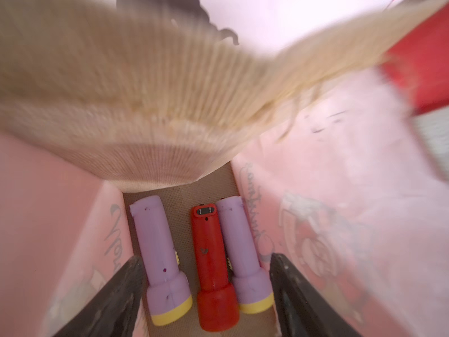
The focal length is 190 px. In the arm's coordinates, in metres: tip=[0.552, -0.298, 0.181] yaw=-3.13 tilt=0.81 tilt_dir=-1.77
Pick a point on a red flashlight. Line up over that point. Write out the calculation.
Red flashlight: pixel (210, 256)
Going straight down, the gripper lands at: (178, 244)
Error right in the image ≈ 0.035 m
Error up in the image ≈ -0.010 m
Image right, in the arm's axes = (cos(yaw), sin(yaw)) = (cos(-3.13), sin(-3.13)) = (-1.000, -0.012)
Image up, in the arm's axes = (-sin(yaw), cos(yaw)) = (0.012, -1.000)
Move = error right × image right + error up × image up = 0.035 × (-1.000, -0.012) + (-0.010) × (0.012, -1.000) = (-0.035, 0.010) m
New position = tip + move = (0.552, -0.298) + (-0.035, 0.010) = (0.517, -0.288) m
Length of the move = √((-0.035)² + 0.010²) = 0.036 m
Already lined up (within 0.02 m)? 0.036 ≥ 0.02, so no
